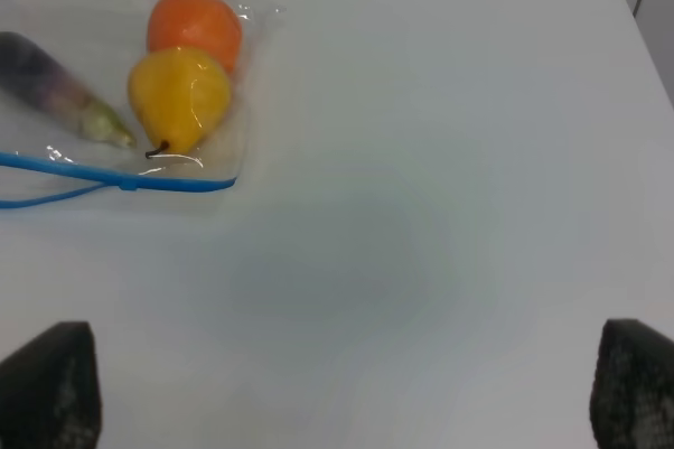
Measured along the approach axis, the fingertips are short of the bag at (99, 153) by 39.9 centimetres.
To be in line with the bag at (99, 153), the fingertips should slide 16.2 centimetres left.
